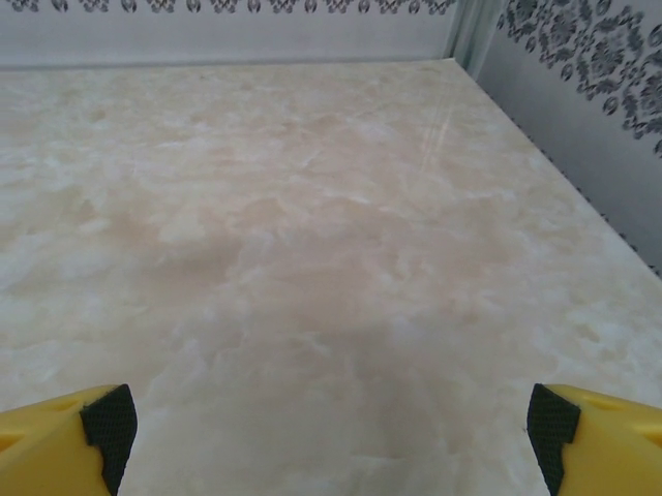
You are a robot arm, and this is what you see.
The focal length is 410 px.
Q: how far away is point (137, 198) from the camera in this shot
Measure in millimeters. Return JSON.
A: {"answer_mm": 275}
Q: how far away is point (557, 409) from the camera in this shot
Measure in millimeters. Return JSON.
A: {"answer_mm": 83}
Q: how far away is point (229, 221) from the camera in this shot
Measure in millimeters. Return JSON.
A: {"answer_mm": 269}
Q: how far away is point (237, 357) from the camera in this shot
Measure in millimeters. Return JSON.
A: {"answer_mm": 207}
